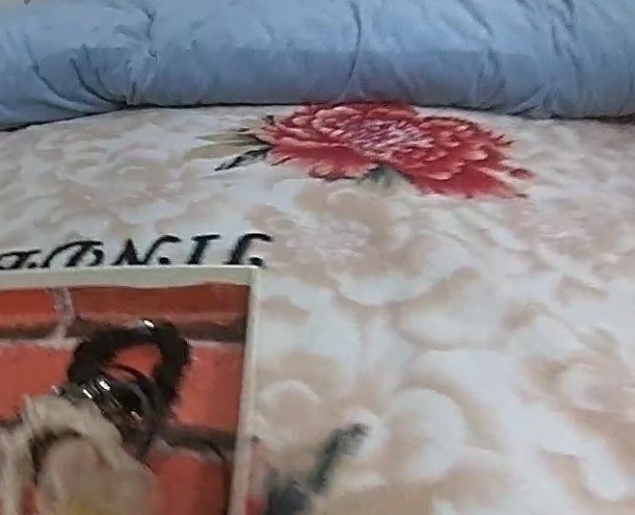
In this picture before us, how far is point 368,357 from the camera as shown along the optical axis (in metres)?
0.32

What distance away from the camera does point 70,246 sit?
1.342ft

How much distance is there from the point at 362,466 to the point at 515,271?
193 mm

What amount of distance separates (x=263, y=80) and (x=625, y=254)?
443 millimetres

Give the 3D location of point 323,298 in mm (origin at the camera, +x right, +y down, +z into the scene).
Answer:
(3, 25, 362)

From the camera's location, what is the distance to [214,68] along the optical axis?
674 millimetres

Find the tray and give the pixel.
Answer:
(239,493)

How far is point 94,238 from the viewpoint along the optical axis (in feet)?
1.37

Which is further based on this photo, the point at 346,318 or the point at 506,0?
the point at 506,0

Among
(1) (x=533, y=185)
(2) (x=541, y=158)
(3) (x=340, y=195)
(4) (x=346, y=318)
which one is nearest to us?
(4) (x=346, y=318)

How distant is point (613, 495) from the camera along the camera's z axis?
23.3cm

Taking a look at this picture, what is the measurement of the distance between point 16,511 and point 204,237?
256 millimetres

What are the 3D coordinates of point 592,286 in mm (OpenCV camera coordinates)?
(189, 12, 380)

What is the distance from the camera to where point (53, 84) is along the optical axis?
66.4cm

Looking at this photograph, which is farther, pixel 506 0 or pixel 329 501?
pixel 506 0

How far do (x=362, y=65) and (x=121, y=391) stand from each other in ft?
1.74

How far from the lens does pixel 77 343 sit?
0.32 metres

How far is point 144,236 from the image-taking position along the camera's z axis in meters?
0.42
